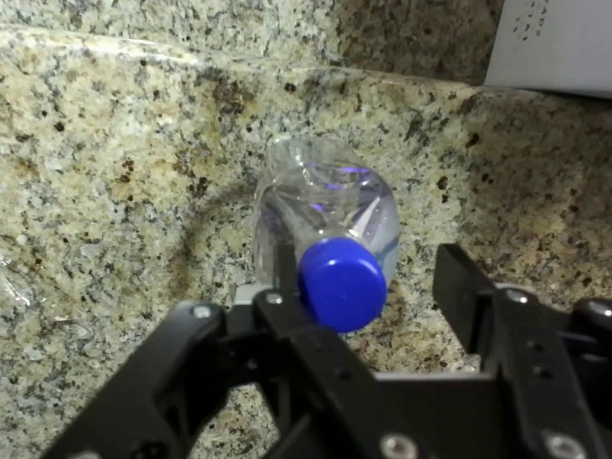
the blue cap at pixel (343,286) camera range (cm):
15.0
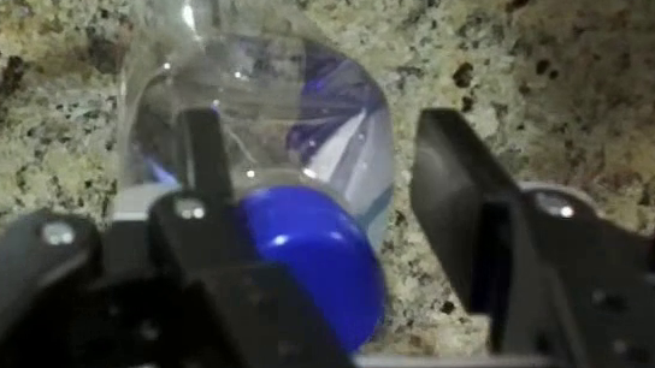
the point at (626,130) camera range (cm):
36.2
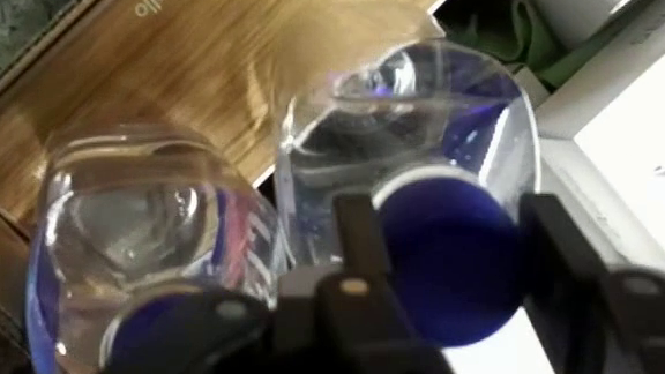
the point at (210,338) camera range (cm):
11.4
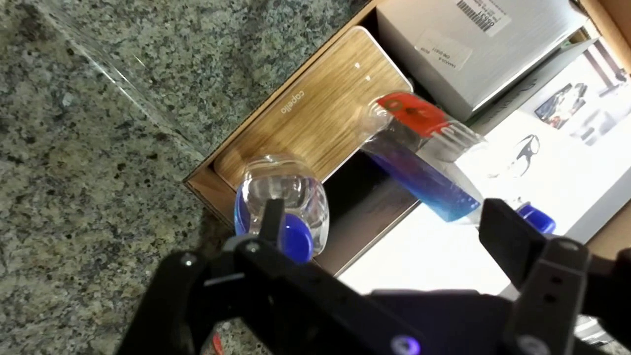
the white carton at pixel (434,73) camera range (cm):
36.5
